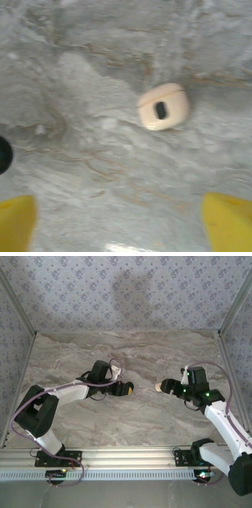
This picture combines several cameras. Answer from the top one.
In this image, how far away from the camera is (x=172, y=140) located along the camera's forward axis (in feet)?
0.745

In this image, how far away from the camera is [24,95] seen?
1.182 feet

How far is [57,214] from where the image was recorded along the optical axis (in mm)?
291

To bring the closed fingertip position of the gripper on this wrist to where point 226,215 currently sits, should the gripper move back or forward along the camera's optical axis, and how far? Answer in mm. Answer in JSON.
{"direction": "back", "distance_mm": 17}

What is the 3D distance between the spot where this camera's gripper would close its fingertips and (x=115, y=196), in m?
0.167

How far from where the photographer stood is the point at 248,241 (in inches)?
2.56

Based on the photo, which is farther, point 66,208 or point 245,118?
point 66,208

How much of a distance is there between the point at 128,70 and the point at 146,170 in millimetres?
128

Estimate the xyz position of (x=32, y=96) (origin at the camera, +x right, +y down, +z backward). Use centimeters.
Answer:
(-16.4, -5.1, -35.0)

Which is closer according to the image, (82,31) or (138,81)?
(138,81)

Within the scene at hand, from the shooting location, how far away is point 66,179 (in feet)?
0.954

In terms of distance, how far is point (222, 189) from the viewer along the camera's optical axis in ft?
0.655

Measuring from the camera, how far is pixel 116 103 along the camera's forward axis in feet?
0.877

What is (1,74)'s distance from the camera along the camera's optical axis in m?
0.405

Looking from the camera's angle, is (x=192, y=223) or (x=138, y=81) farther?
(x=138, y=81)

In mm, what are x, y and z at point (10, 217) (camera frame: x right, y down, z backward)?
(-42, 34, -73)

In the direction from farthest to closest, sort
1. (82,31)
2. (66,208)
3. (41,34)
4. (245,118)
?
1. (41,34)
2. (82,31)
3. (66,208)
4. (245,118)

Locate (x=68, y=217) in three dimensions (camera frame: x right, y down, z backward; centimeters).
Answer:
(-8.1, 12.8, -28.1)

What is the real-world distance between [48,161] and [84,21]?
0.735ft

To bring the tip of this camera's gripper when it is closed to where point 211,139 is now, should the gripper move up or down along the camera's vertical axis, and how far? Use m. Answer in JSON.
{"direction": "up", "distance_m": 0.022}

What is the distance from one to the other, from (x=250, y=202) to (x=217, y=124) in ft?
0.459

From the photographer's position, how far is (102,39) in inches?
11.48

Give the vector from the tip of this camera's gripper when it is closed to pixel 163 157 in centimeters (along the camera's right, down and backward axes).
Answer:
(4.5, 0.0, -13.7)

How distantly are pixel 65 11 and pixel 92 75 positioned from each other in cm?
13.9

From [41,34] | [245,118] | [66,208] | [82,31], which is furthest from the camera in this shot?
[41,34]

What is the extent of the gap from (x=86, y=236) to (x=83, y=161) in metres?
0.097

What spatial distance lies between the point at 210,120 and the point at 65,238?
9.65 inches
